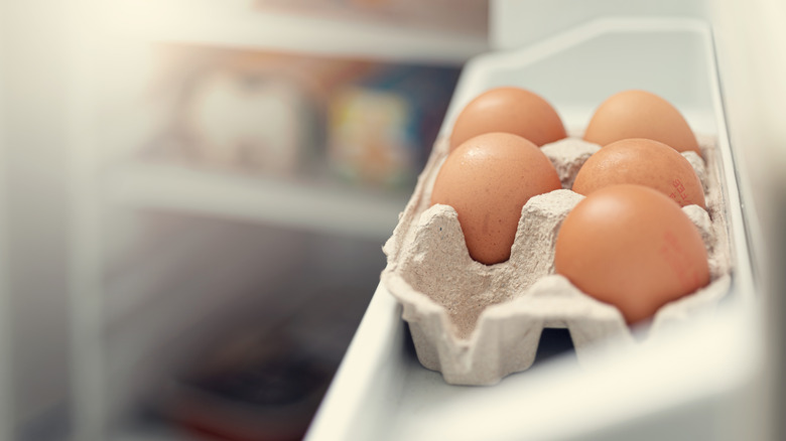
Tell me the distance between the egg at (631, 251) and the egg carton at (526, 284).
around 50 millimeters
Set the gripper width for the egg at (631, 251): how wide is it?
around 45 millimeters
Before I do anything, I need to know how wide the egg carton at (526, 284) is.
around 103 millimeters
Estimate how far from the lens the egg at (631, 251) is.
around 339 millimeters
